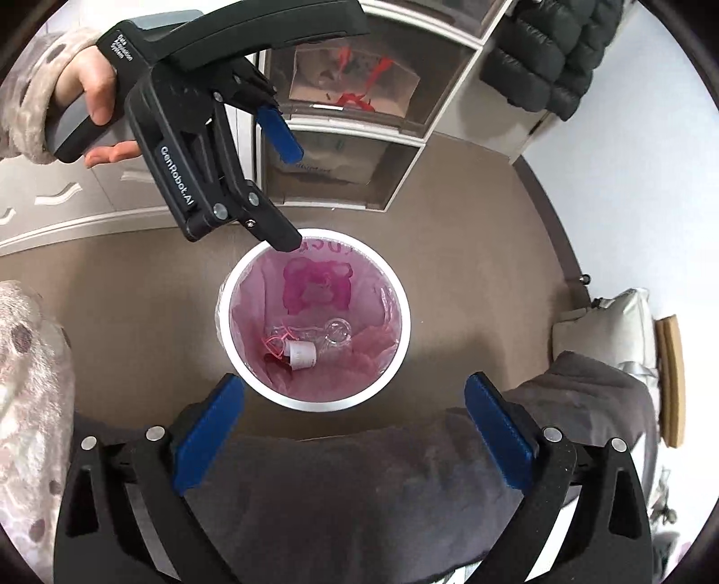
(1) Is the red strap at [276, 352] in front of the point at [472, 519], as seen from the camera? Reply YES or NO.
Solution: NO.
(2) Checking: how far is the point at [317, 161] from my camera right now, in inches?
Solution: 26.7in.
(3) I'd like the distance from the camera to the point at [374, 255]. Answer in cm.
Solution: 41.5cm.
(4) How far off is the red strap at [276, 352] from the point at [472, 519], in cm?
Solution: 47.2cm.
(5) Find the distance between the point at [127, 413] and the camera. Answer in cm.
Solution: 44.9cm.
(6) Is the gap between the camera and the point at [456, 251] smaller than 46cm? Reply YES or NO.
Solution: NO.
